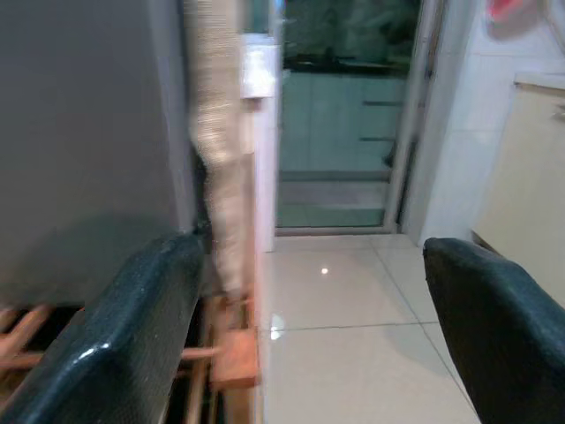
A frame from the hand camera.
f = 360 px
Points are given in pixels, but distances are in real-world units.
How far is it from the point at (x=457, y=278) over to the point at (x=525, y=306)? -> 1.9 cm
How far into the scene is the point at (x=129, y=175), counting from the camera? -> 28.9 cm
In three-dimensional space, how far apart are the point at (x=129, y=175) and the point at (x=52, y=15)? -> 11.5 cm
